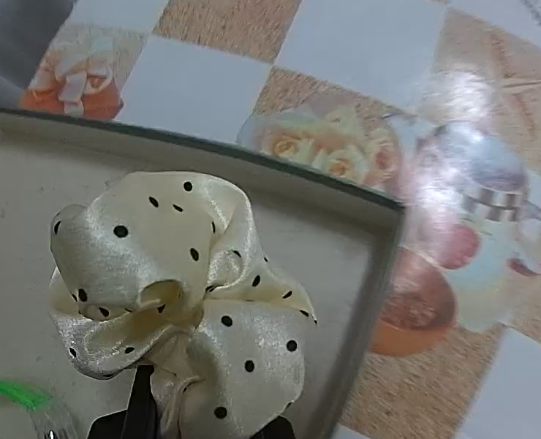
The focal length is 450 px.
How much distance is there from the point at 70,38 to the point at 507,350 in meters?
0.263

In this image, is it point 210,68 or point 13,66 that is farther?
point 13,66

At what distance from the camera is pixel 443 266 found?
0.549ft

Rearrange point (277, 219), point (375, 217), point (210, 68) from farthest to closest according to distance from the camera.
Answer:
point (210, 68), point (277, 219), point (375, 217)

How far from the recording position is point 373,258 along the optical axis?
0.168 m

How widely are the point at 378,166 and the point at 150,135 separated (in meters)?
0.090

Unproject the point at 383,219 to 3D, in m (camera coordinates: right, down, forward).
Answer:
(0.039, -0.001, 0.152)

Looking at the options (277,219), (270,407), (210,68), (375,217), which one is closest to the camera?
(270,407)

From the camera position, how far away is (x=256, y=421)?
92 mm

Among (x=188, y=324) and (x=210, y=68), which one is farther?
(x=210, y=68)

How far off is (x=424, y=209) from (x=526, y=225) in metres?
0.046

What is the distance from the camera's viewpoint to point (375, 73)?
187mm

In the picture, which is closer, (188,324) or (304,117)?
(188,324)

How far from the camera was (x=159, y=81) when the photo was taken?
0.203 metres

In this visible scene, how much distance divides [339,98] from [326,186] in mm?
57

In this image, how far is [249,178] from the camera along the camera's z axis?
167 millimetres

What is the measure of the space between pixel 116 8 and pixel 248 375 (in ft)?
0.688

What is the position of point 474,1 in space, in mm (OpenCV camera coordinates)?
(103, -107, 186)

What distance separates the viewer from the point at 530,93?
17.4 cm

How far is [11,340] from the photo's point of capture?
18.5 cm

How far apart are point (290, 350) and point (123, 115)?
150 mm

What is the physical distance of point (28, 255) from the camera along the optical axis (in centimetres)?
19.3

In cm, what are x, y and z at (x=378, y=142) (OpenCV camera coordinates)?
(4.5, -3.2, 18.1)
